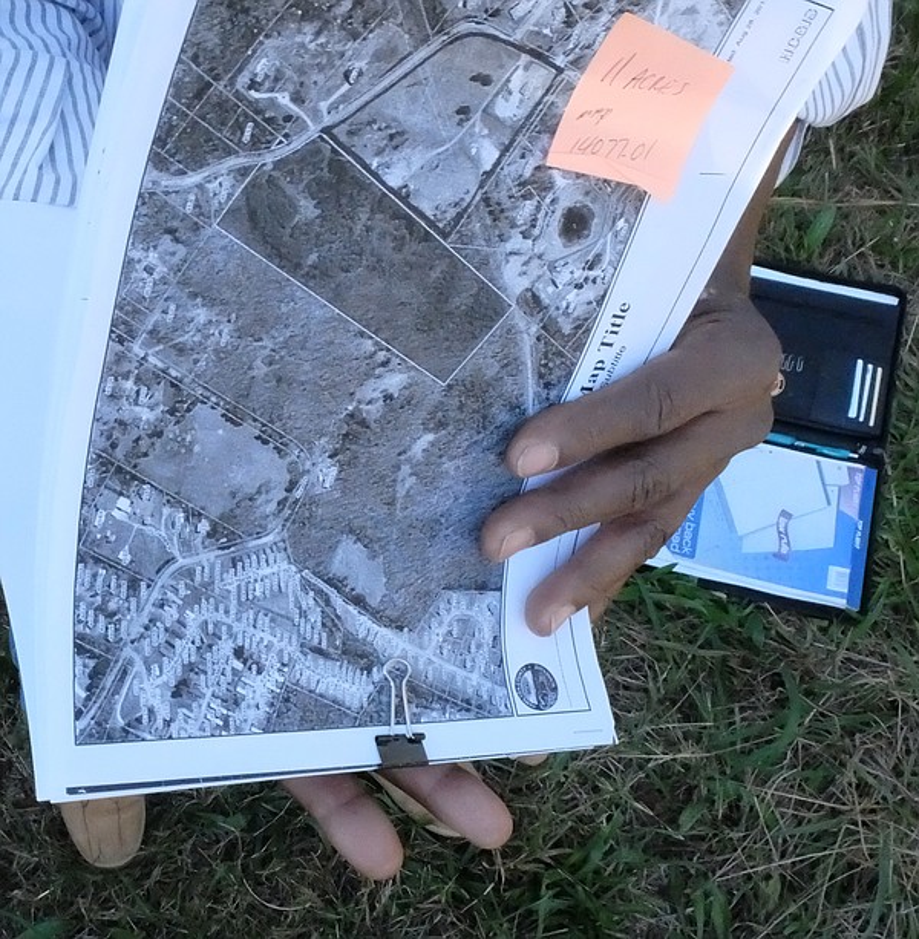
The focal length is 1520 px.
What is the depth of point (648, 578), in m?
1.09
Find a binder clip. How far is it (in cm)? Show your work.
Position in the image: (394, 740)
Opposite edges: (397, 659), (402, 766)
Size in the image = √((402 − 397)² + (766 − 659)²) = 107 px
Actual size ≈ 5.2 cm
Distance from the camera = focal length × actual size ÷ size in the image = 1520 × 5.2 ÷ 107 = 73.9 cm
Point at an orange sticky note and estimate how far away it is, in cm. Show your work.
Position in the image: (639, 107)
Opposite edges: (588, 172), (690, 43)
Size in the image = √((690 − 588)² + (172 − 43)²) = 164 px
Actual size ≈ 7.2 cm
Distance from the camera = focal length × actual size ÷ size in the image = 1520 × 7.2 ÷ 164 = 66.7 cm
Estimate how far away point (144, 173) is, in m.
0.62
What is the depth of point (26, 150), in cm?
69.4
